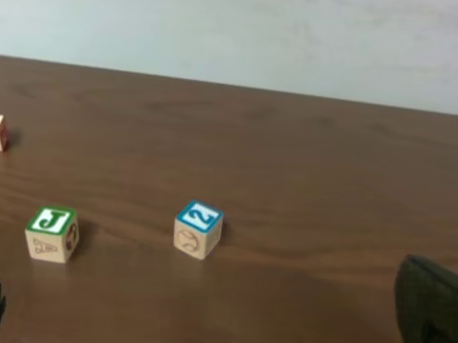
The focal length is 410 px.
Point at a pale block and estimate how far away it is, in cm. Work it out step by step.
Pixel: (51, 229)
Edges: (25, 235), (79, 235)
Size in the image = 79 - 25 = 54 px
Real size ~ 4.1 cm
Depth = focal length * real size / size in the image = 410 * 4.1 / 54 = 31.1 cm
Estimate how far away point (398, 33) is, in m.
0.57
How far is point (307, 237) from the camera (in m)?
0.36
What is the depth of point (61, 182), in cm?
40.0
